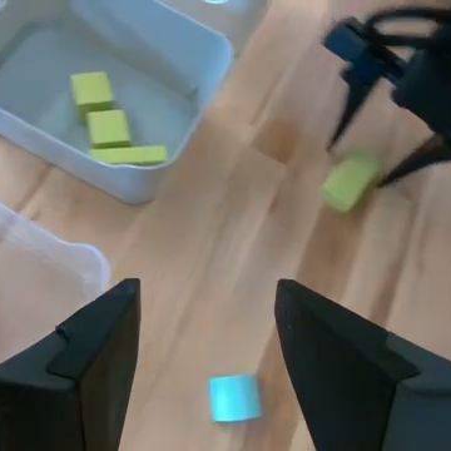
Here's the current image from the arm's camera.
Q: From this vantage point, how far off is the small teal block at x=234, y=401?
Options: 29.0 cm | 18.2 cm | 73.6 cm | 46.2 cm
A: 29.0 cm
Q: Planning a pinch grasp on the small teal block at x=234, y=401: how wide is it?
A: 3.5 cm.
